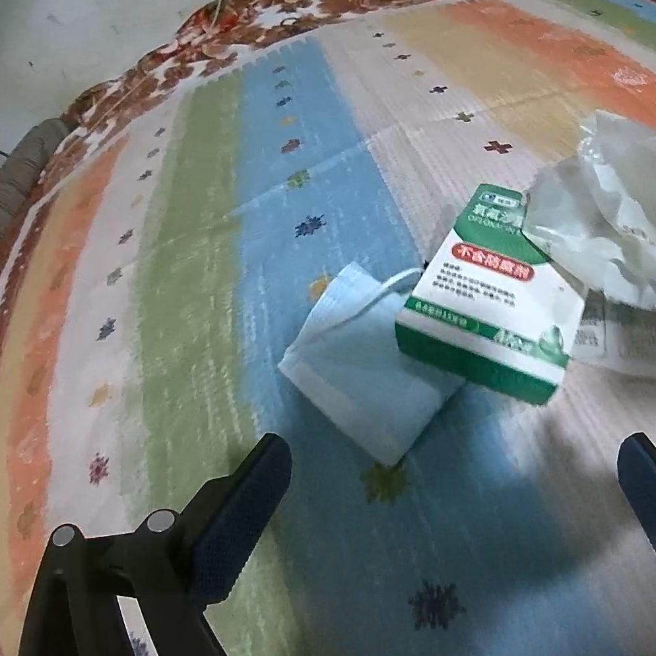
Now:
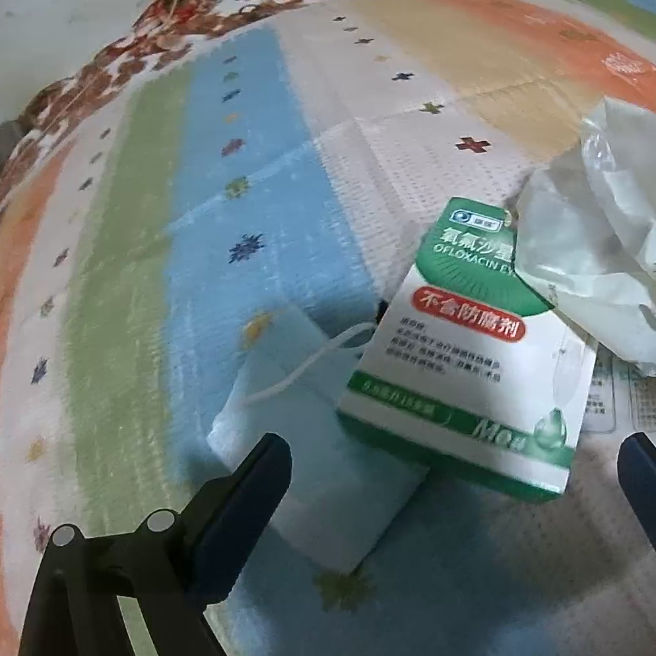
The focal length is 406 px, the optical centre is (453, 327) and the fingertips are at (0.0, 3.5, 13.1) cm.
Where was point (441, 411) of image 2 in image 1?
[472, 324]
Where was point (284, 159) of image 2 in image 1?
[340, 156]
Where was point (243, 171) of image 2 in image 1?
[303, 165]
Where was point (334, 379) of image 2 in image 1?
[387, 314]
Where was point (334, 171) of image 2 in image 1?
[384, 166]
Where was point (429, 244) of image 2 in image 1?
[464, 215]
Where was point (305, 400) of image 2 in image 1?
[364, 330]
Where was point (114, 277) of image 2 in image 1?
[186, 250]
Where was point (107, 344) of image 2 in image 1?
[181, 302]
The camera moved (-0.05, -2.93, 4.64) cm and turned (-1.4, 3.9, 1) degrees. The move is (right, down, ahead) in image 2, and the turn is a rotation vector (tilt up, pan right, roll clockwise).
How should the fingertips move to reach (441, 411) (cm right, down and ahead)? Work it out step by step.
In image 1: (472, 324)
Lens distortion: small
Without the rotation = (472, 324) rotated by (1.4, -3.9, -1) degrees = (444, 314)
Parallax in y = 314 - 411 = -97 px
Pixels from centre = 314 - 327 = -13 px
Depth = (focal length * move down - pixels from centre * move ahead) / parallax = (406 * (-2.93) - (-13) * 4.64) / (-97) = (-1189.58 - (-60.32)) / (-97) = -1129.26 / (-97) = 11.6 cm
Right of the camera = (x - centre x) * depth / focal length = (441 - 453) * 11.6 / 406 = -0.3 cm
Down from the camera = (y - centre y) * depth / focal length = (411 - 327) * 11.6 / 406 = 2.4 cm
Offset = (right, down, depth) - fingertips = (-0.3, 2.4, 11.6) - (0.0, 3.5, 13.1) = (-0.3, -1.1, -1.5) cm
Would the fingertips close on that exact spot? maybe
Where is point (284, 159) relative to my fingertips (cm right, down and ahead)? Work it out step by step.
In image 1: (340, 156)
Lens distortion: too large to triangulate
Estimated depth ~ 23.5 cm
Right of the camera ~ -11.2 cm
Down from the camera ~ -11.1 cm
Offset = (right, down, depth) - fingertips = (-11.2, -11.1, 23.5) - (0.0, 3.5, 13.1) = (-11.2, -14.6, 10.4) cm
Would the fingertips close on that exact spot? no
